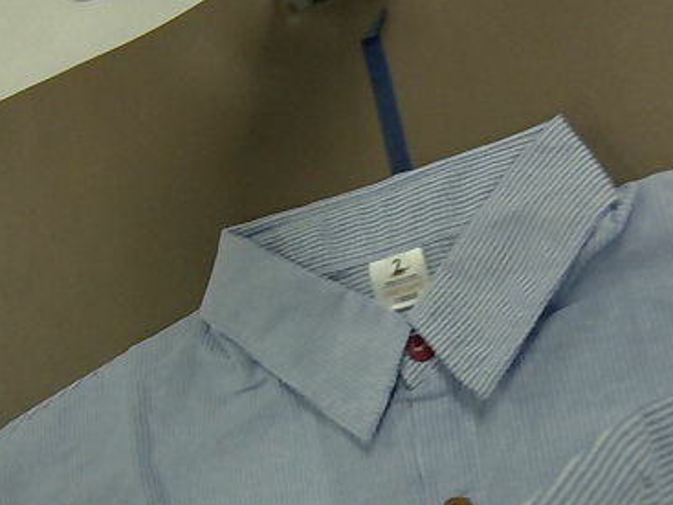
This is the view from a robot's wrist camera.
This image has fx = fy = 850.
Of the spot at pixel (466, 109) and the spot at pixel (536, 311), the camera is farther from the spot at pixel (466, 109).
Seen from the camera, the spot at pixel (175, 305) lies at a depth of 0.417 metres.
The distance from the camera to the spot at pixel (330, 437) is 0.363 metres.
